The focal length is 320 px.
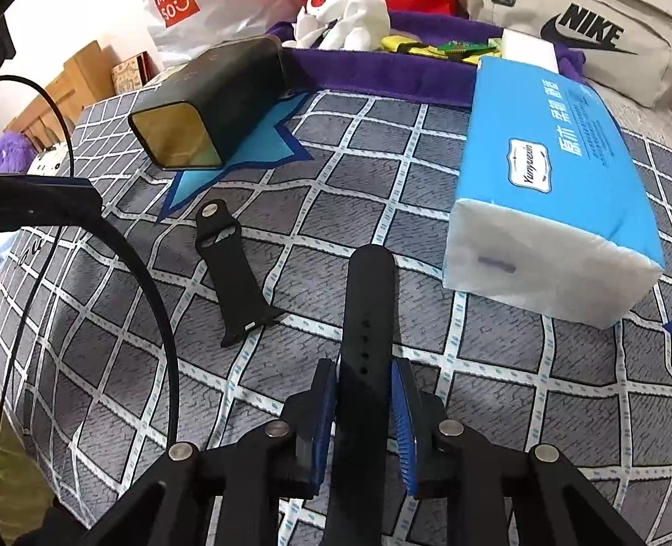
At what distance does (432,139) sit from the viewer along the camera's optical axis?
0.193 m

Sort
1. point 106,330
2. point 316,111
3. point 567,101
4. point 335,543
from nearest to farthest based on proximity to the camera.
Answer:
point 335,543 → point 567,101 → point 106,330 → point 316,111

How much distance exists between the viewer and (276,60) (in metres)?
0.220

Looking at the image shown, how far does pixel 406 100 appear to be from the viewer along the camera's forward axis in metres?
0.220

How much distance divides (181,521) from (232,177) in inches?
7.77

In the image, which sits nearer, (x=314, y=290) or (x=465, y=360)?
(x=465, y=360)

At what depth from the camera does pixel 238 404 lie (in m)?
0.121

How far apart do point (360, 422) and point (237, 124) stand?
0.210m

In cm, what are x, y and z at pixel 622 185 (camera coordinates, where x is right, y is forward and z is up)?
(10.8, 8.0, 3.6)

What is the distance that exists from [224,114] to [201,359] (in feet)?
0.524

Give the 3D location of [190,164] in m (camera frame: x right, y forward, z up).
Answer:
(-0.114, 0.216, 0.085)

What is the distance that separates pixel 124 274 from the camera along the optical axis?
6.67 inches

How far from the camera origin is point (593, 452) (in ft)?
0.255

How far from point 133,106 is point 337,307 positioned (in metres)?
0.412

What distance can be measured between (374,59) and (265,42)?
9.2cm

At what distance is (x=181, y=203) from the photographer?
0.639 ft

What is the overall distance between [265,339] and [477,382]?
0.298 ft

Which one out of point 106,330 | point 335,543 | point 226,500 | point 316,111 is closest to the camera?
point 226,500

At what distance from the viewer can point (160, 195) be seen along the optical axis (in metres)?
0.206

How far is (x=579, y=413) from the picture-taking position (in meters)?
0.091

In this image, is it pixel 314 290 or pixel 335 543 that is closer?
pixel 335 543

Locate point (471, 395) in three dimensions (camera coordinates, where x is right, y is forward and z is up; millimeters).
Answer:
(52, 108, -48)
